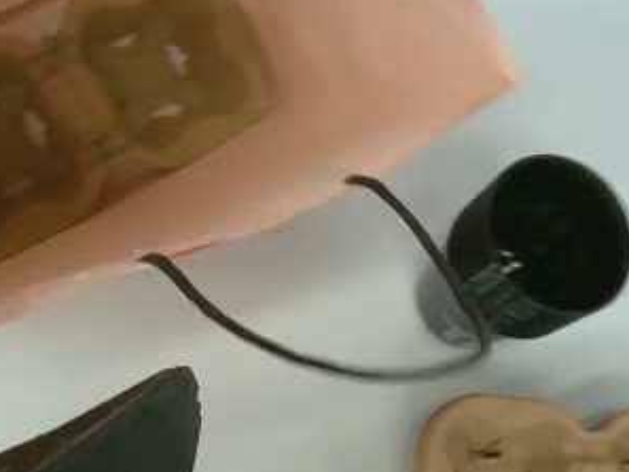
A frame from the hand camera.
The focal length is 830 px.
Q: How far is point x=259, y=350 from me, looking through this camera? (in cm) Return JSON.
A: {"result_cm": 51.0}
Q: Quick one: depth of point x=265, y=392? (in cm) Return JSON.
A: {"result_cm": 50.3}
Q: What distance is point x=229, y=77 from the camera at? (in cm) Return JSON.
A: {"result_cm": 49.2}
